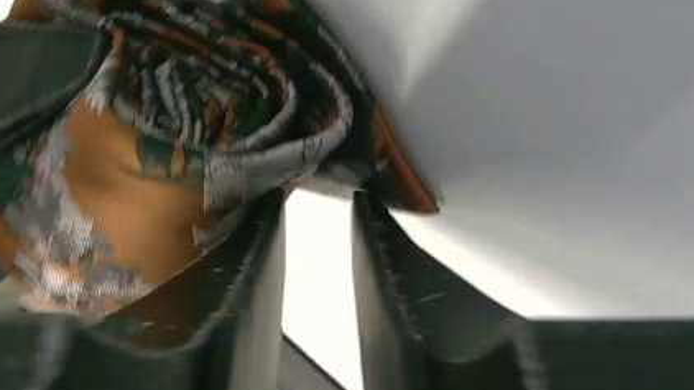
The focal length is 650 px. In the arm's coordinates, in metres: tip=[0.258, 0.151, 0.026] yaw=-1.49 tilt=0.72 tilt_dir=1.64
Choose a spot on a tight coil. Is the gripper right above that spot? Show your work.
Tight coil: at (176, 84)
Going straight down, the gripper lands at: (320, 185)
Gap right in the picture ≈ -0.028 m
Gap up in the picture ≈ 0.027 m
Picture right, in the arm's axes = (cos(yaw), sin(yaw)) = (cos(-1.49), sin(-1.49)) = (0.081, -0.997)
Picture up, in the arm's axes = (-sin(yaw), cos(yaw)) = (0.997, 0.081)
Move = gap right × picture right + gap up × picture up = -0.028 × (0.081, -0.997) + 0.027 × (0.997, 0.081) = (0.025, 0.030) m
New position = tip + move = (0.258, 0.151) + (0.025, 0.030) = (0.283, 0.181) m
Length of the move = √(0.025² + 0.030²) = 0.039 m
Lined up (within 0.02 m)? 0.039 ≥ 0.02, so no
